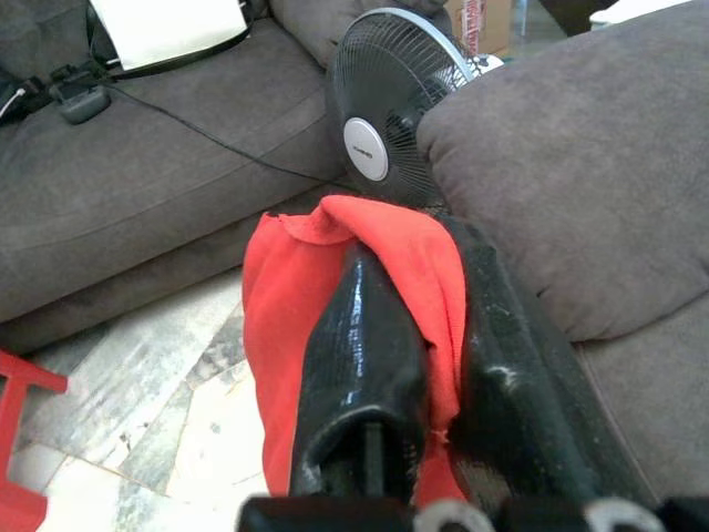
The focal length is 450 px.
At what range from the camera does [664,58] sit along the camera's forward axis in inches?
15.08

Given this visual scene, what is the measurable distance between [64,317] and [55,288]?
10.9 centimetres

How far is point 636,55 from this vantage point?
15.37 inches

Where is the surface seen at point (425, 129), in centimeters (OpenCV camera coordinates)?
(7.2, -12.8, 44.4)

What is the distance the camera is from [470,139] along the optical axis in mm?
393

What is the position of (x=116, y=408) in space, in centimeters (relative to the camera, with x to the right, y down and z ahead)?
(-49.0, 31.3, 92.1)

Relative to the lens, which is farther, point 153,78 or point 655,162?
point 153,78

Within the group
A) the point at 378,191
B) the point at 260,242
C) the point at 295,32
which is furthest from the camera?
the point at 295,32

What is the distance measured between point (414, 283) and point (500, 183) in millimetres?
333

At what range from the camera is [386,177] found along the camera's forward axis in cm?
66.7

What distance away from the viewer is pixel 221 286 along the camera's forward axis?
1.081m

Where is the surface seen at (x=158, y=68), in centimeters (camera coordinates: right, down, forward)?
(-40.5, -39.4, 92.9)

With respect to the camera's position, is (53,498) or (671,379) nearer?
(671,379)

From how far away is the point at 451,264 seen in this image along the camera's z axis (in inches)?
2.49

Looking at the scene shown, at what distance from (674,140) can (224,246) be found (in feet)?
2.627

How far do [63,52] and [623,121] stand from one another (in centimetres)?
116.9

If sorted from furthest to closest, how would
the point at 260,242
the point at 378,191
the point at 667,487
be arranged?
the point at 378,191 → the point at 667,487 → the point at 260,242

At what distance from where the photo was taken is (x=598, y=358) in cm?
37.9

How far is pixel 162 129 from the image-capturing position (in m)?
0.809

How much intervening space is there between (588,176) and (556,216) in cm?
4.0

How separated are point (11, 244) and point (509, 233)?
0.842 metres

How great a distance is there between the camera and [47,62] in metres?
1.034

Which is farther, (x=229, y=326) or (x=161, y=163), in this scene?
(x=229, y=326)
